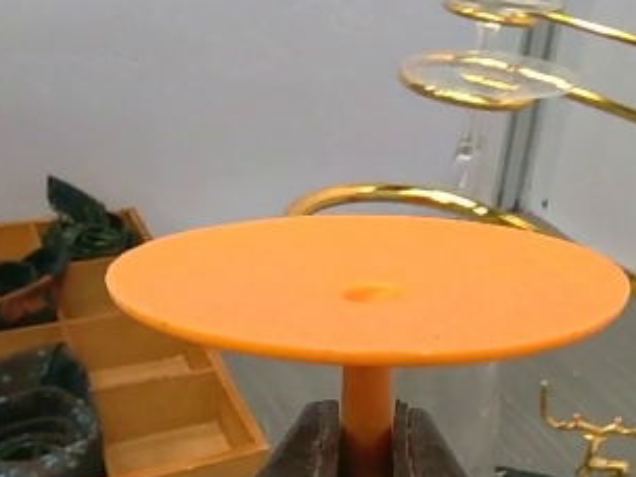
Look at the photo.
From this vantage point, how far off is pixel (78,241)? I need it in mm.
659 mm
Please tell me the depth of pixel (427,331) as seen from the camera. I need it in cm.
10.0 cm
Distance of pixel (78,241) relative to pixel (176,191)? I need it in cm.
14.9 cm
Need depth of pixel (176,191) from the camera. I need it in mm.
790 mm
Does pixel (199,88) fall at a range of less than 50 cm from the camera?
No
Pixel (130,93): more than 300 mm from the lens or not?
Yes
